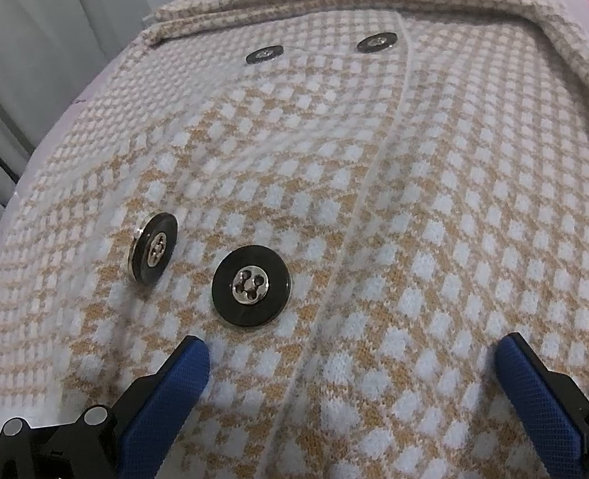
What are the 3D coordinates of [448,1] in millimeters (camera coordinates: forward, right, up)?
(226, 119, 203)

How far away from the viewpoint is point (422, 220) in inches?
4.30

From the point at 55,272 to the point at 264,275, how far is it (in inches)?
5.07

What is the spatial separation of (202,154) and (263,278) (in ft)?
0.22

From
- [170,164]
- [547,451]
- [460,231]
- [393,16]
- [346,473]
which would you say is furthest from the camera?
[393,16]

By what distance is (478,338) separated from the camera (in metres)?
0.10

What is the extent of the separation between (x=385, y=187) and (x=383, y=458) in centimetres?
9.1

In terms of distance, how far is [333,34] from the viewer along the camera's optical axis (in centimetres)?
22.8

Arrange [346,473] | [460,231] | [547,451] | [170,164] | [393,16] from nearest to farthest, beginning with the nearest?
[547,451]
[346,473]
[460,231]
[170,164]
[393,16]

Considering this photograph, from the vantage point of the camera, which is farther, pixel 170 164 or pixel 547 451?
pixel 170 164

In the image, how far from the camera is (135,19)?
51.02 inches

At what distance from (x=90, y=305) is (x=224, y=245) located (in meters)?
0.06

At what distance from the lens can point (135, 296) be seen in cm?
12.4

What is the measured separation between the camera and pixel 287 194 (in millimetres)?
132

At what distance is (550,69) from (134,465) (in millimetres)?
286

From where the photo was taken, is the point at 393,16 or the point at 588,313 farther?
the point at 393,16

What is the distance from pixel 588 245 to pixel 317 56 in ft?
0.58

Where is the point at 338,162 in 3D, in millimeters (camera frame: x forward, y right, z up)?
(134, 17, 30)

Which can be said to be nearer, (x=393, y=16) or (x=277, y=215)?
(x=277, y=215)

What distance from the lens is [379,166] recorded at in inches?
5.14

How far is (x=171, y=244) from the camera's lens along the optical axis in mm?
133

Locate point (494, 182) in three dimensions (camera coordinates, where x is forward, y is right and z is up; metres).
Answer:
(0.124, 0.080, 0.024)

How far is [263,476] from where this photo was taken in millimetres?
85
